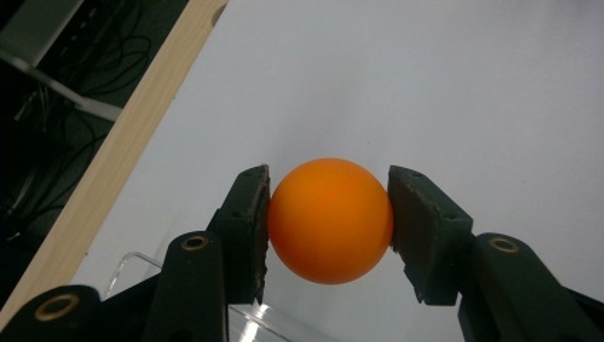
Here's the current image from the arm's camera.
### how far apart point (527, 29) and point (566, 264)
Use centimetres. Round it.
21 centimetres.

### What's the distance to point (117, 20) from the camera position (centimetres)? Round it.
169 centimetres.

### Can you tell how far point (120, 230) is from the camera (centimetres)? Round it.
35 centimetres.

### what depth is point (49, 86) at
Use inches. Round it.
53 inches.

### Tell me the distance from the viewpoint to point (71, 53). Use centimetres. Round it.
170 centimetres.

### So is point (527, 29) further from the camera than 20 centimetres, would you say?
Yes.

